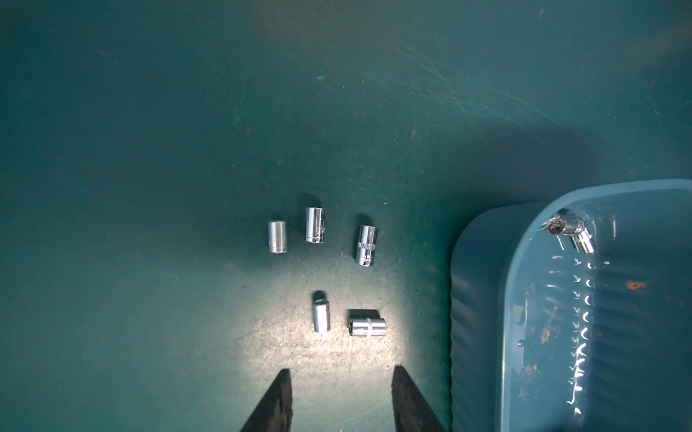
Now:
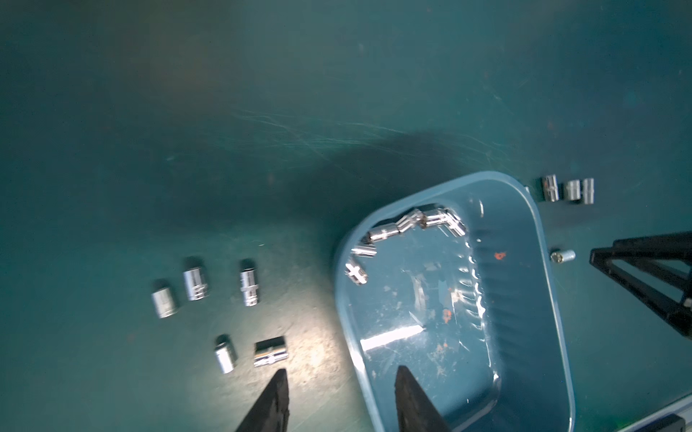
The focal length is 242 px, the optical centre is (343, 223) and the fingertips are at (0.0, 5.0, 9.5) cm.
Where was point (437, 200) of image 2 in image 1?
[572, 207]
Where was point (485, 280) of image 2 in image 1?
[599, 309]
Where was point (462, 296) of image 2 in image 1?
[566, 319]
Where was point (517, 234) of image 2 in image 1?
[676, 264]
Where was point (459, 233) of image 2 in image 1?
[586, 249]
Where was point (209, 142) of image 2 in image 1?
[364, 71]
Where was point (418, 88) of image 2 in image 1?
[584, 78]
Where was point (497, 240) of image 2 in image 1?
[637, 266]
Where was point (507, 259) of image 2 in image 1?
[646, 290]
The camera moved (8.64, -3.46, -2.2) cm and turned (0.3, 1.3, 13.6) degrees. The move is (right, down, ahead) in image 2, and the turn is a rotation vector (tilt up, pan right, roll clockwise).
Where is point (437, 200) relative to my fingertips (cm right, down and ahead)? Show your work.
In image 1: (572, 207)
Lens distortion: small
With the camera's turn undone = (572, 207) rotated by (-0.3, -1.3, -13.6) degrees = (552, 157)
Shift in x = 552 − 437 = 115 px
Pixels from centre = 552 − 343 = 209 px
Depth = (focal length × move right − pixels from centre × move ahead) / shift = (242 × 8.64 − 209 × (-2.2)) / 115 = (2090.88 − (-459.8)) / 115 = 2550.68 / 115 = 22.2 cm
Right of the camera = (x − centre x) × depth / focal length = (437 − 343) × 22.2 / 242 = 8.6 cm
Down from the camera = (y − centre y) × depth / focal length = (200 − 223) × 22.2 / 242 = -2.1 cm
From the fingertips = (right, down, depth) − fingertips = (8.6, -2.1, 22.2) − (0.0, 5.0, 9.5) = (8.6, -7.1, 12.7) cm
Between the fingers? no
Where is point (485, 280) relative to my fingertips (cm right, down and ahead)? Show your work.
In image 1: (599, 309)
Lens distortion: small
With the camera's turn undone = (599, 309) rotated by (-0.3, -1.3, -13.6) degrees = (601, 248)
Shift in x = 601 − 485 = 116 px
Pixels from centre = 601 − 343 = 258 px
Depth = (focal length × move right − pixels from centre × move ahead) / shift = (242 × 8.64 − 258 × (-2.2)) / 116 = (2090.88 − (-567.6)) / 116 = 2658.48 / 116 = 22.9 cm
Right of the camera ≈ 13.5 cm
Down from the camera ≈ 5.0 cm
From the fingertips = (right, down, depth) − fingertips = (13.5, 5.0, 22.9) − (0.0, 5.0, 9.5) = (13.5, 0.0, 13.4) cm
Between the fingers? no
